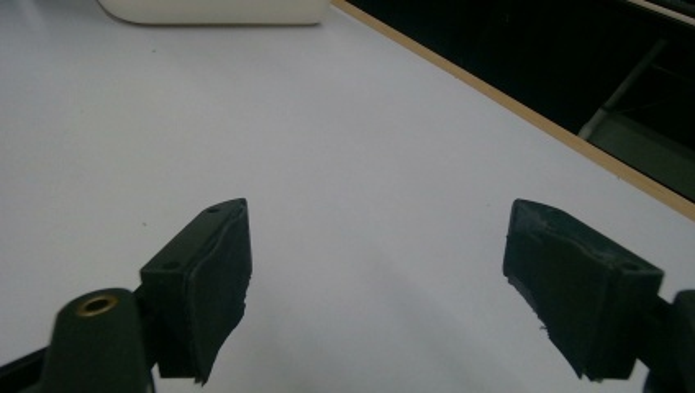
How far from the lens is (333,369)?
0.146 m

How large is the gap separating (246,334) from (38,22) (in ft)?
1.057

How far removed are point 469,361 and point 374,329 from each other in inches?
1.82

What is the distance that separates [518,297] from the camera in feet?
0.654

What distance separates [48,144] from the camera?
197 mm

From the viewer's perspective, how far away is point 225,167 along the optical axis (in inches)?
8.56

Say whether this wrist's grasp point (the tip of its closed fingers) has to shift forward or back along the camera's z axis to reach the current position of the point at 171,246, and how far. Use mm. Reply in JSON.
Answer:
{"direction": "back", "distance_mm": 43}

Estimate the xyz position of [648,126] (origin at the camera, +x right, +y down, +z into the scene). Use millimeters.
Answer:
(1169, -269, 1371)

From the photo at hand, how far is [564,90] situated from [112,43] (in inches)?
64.31

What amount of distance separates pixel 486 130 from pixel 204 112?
0.253 m

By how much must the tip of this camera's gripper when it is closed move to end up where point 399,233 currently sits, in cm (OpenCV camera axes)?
(2.2, 1.6, 10.1)

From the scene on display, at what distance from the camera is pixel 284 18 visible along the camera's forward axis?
0.401 meters

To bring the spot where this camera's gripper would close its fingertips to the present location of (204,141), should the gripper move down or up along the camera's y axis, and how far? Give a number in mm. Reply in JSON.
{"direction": "up", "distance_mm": 42}

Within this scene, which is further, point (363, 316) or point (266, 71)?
point (266, 71)

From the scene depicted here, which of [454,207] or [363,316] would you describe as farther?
[454,207]

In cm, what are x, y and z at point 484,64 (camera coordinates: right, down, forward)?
(56.4, -54.0, 145.5)

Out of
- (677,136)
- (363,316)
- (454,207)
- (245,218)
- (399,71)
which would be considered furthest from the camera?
(677,136)

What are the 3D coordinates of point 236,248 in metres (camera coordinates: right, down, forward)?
(-0.026, 0.012, 0.083)

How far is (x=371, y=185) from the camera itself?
9.42 inches

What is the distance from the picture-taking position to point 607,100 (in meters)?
1.377

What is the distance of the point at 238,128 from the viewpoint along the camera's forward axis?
0.821 feet

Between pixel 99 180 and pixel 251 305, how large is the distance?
0.109 metres

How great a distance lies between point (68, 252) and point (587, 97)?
1.725 m

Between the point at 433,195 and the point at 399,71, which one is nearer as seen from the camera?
the point at 433,195

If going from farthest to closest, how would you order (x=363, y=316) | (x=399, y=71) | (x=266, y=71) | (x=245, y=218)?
(x=399, y=71), (x=266, y=71), (x=363, y=316), (x=245, y=218)

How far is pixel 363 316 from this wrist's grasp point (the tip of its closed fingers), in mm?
74

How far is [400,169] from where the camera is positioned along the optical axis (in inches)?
10.30
